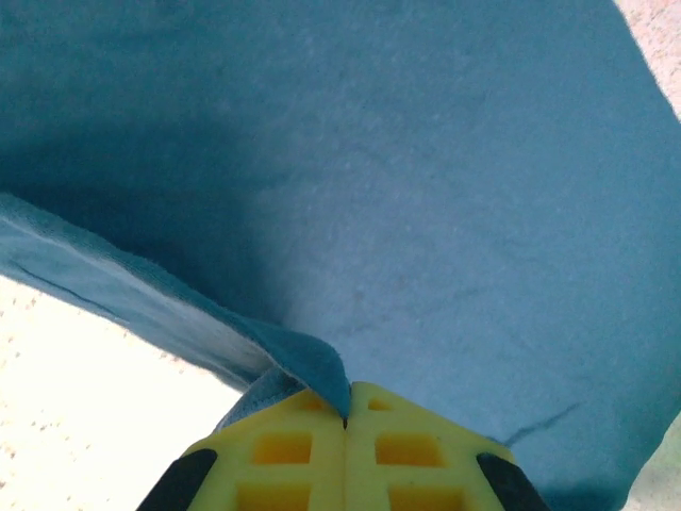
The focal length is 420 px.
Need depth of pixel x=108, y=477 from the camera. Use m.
From the lens, pixel x=108, y=477 is about 0.245 meters away.

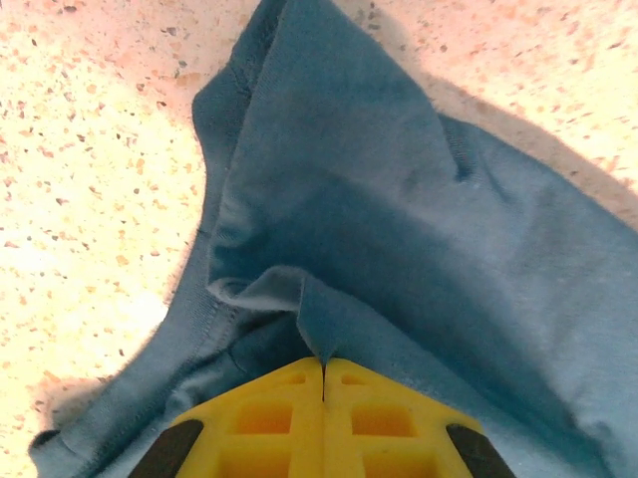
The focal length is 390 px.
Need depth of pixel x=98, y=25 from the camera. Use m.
From the lens, pixel x=98, y=25 is about 0.119 meters away.

